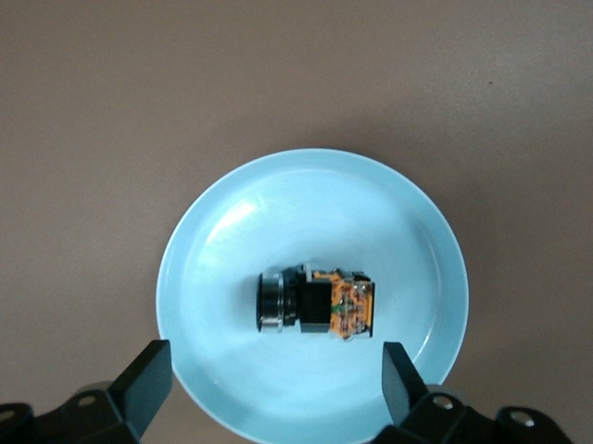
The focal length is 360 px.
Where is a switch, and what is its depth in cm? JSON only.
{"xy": [315, 305], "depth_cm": 20.0}
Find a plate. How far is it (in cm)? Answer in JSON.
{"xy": [232, 240], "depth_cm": 21.9}
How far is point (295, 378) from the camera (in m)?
0.23
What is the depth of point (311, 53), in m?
0.22
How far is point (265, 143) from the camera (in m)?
0.22
